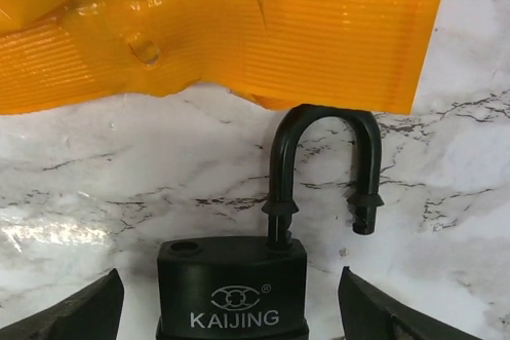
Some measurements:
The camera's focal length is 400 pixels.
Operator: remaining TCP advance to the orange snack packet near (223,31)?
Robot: 1 cm
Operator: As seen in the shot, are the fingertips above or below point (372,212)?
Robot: below
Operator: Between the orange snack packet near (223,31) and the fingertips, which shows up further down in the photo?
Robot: the fingertips
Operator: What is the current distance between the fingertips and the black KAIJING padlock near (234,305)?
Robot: 1 cm
